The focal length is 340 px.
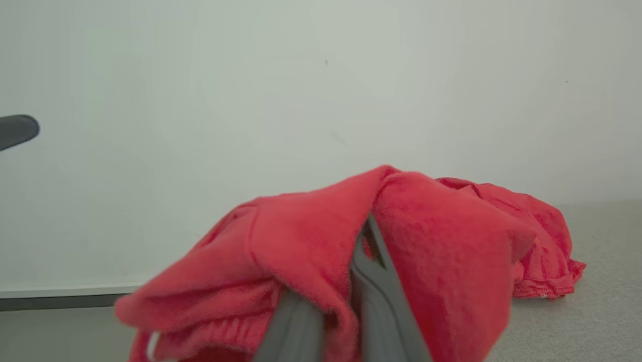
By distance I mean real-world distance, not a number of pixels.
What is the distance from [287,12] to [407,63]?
0.862 ft

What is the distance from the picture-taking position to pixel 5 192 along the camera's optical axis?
0.81 m

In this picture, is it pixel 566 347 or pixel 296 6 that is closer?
pixel 566 347

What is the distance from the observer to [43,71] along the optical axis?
0.72m

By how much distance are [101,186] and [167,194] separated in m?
0.15

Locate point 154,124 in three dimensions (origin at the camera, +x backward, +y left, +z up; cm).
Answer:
(-76.1, 35.9, 12.2)

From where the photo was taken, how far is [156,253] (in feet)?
2.85

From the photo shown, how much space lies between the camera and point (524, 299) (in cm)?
34.1

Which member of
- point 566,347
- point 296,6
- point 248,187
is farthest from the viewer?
point 248,187

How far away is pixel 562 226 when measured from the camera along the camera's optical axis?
1.154 feet

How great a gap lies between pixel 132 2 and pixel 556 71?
886 mm

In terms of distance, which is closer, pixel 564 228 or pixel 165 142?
pixel 564 228

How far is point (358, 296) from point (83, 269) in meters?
1.03

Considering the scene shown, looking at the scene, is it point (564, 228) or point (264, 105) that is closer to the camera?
point (564, 228)

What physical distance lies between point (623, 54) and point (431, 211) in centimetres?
91.6

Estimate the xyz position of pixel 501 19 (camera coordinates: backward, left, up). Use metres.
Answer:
(-0.679, -0.372, 0.334)

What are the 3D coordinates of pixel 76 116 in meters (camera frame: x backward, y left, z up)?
(-0.754, 0.519, 0.137)

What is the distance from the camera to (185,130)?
765 millimetres

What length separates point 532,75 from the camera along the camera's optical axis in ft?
2.35

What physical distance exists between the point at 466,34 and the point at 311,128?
1.252 ft

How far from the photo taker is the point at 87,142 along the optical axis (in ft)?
2.54

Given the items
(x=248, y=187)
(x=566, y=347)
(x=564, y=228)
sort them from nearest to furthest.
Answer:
1. (x=566, y=347)
2. (x=564, y=228)
3. (x=248, y=187)

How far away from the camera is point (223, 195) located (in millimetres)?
818
